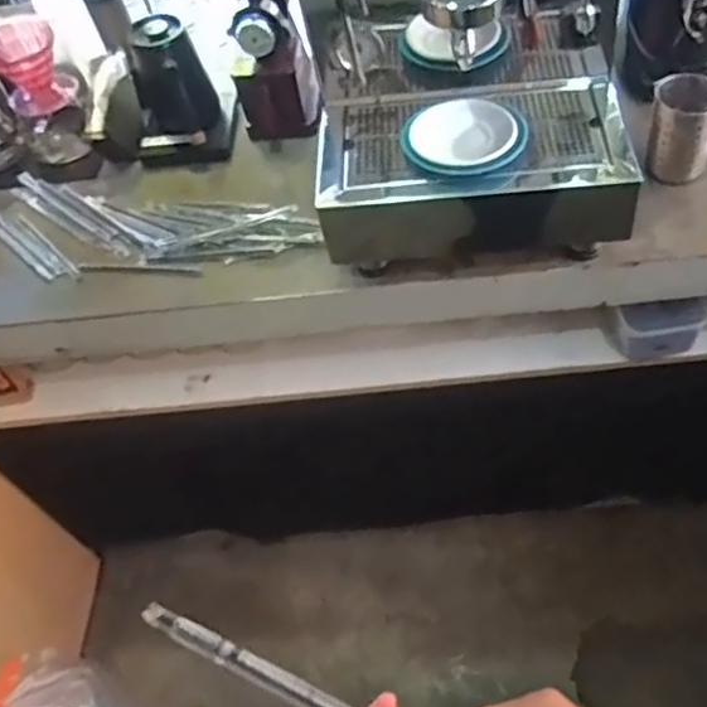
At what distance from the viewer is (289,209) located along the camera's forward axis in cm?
114.3

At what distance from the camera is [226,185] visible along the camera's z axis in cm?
124.7

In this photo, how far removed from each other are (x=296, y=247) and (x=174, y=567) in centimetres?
102.7

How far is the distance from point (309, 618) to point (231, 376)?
26.36 inches

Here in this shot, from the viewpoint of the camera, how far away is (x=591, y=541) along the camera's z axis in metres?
1.73

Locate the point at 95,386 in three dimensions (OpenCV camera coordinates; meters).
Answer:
(-0.453, 0.059, 1.378)

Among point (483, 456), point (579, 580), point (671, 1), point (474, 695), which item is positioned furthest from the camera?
point (483, 456)

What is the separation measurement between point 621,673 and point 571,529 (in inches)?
14.33

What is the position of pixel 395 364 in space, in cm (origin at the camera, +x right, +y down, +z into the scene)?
(8.0, 2.1, 132.1)

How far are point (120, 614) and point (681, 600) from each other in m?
1.27

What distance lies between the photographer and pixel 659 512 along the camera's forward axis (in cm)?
173.5

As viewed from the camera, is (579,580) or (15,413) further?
(579,580)

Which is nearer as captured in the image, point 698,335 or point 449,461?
point 698,335

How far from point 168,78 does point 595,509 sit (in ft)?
4.46

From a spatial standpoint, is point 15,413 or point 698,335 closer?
point 698,335

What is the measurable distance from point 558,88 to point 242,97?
0.52 metres

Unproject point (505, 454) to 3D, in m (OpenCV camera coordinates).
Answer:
(0.409, 0.267, 1.903)

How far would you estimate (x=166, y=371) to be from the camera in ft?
4.44

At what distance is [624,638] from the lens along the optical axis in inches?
57.97

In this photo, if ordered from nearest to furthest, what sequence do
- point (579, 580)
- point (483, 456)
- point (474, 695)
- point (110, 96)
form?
point (110, 96)
point (474, 695)
point (579, 580)
point (483, 456)

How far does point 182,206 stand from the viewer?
1.21 meters

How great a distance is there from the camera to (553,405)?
180.9 centimetres

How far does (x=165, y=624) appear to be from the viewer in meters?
0.43
